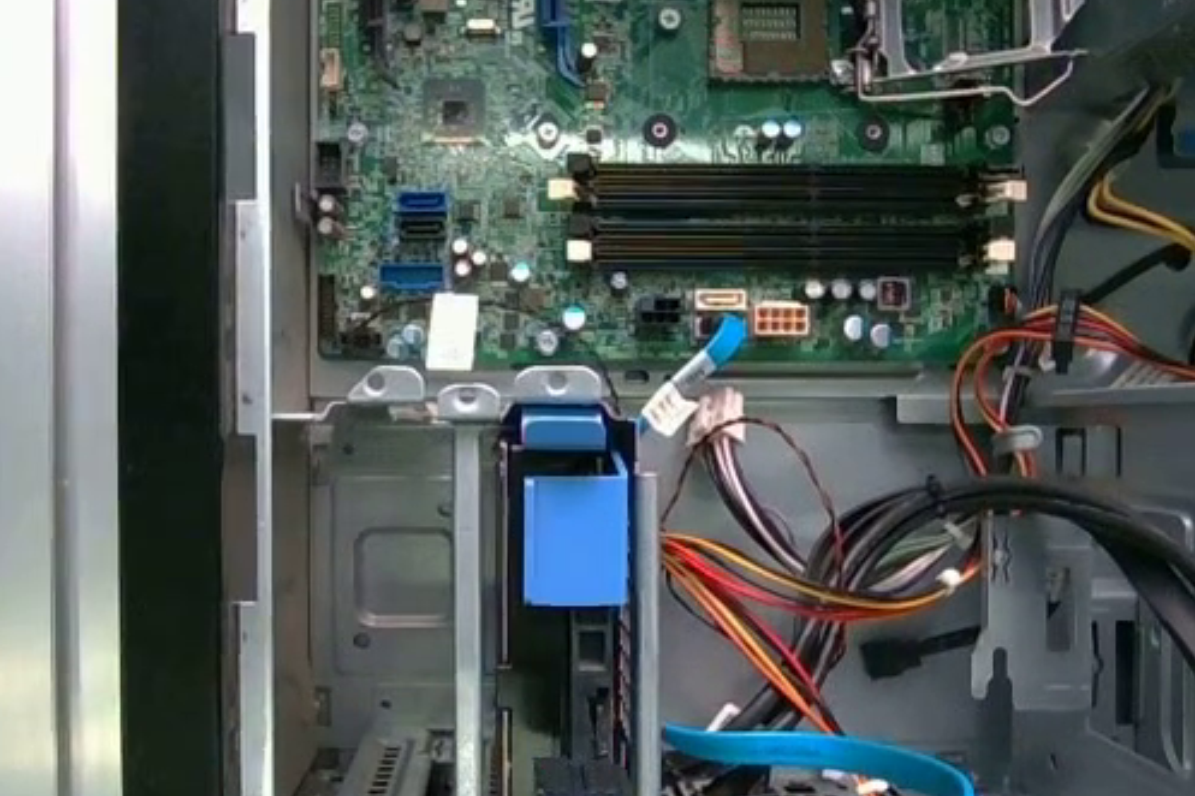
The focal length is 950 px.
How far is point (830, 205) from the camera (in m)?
0.32
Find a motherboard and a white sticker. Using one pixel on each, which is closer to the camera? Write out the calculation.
Motherboard: pixel (595, 121), depth ≈ 32.9 cm
White sticker: pixel (455, 313), depth ≈ 27.3 cm
Depths: 27.3 < 32.9
Answer: white sticker
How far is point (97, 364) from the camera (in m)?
0.35
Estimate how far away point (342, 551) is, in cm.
34.6
